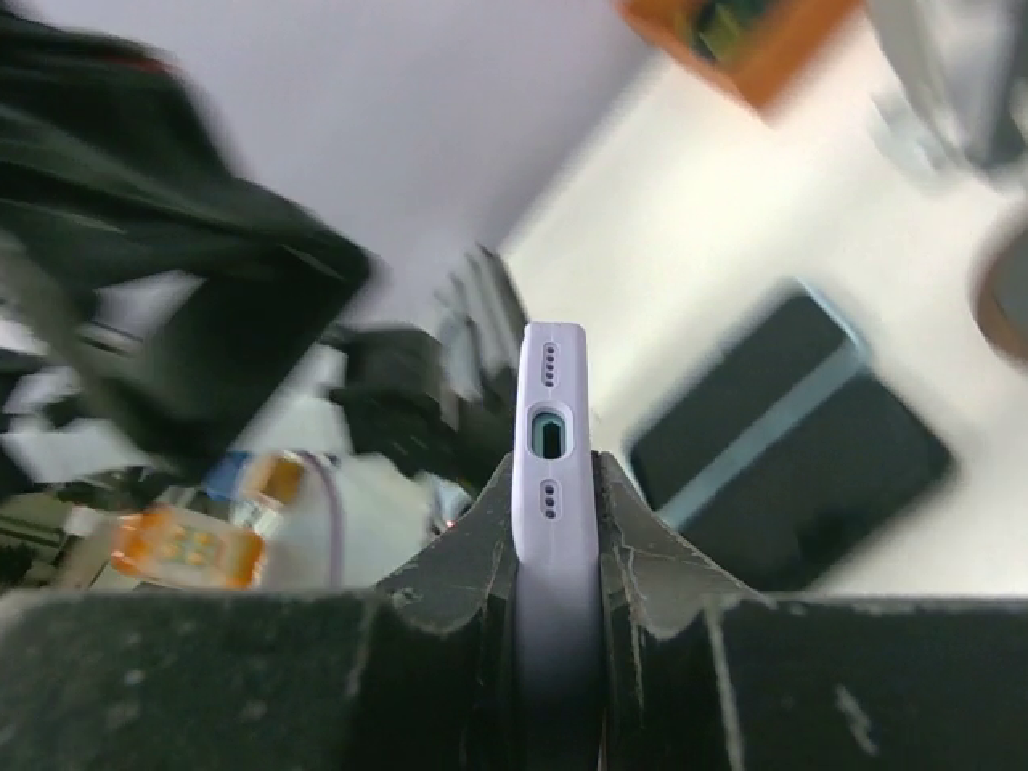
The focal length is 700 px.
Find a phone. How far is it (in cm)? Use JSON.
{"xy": [556, 625], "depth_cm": 8.6}
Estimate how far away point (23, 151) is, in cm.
23.0
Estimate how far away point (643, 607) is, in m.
0.068
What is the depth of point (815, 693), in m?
0.032
